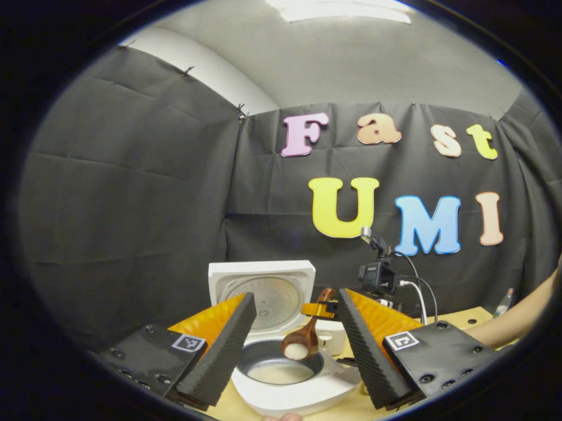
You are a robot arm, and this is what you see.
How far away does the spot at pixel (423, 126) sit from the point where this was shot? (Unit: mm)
roughly 775 millimeters
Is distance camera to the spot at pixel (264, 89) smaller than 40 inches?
no
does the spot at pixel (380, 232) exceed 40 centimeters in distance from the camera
yes
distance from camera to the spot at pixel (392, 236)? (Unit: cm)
roughly 78.0 centimeters
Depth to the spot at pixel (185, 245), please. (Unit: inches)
roughly 35.7 inches
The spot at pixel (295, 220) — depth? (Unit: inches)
roughly 39.4 inches
